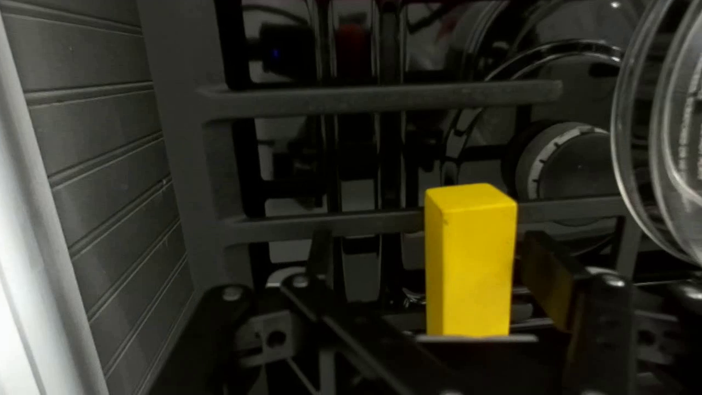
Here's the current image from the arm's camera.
- the yellow block near column 475, row 269 distance to camera: 0.14 metres
- dist the stove grate near column 296, row 226 to the yellow block near column 475, row 269: 0.07 metres
- sensor-to-stove grate near column 296, row 226 distance: 0.16 metres
- distance camera to the spot at pixel column 564, row 202: 0.17 metres
- which nearer the spot at pixel column 224, row 77 or the spot at pixel column 167, row 300: the spot at pixel column 224, row 77
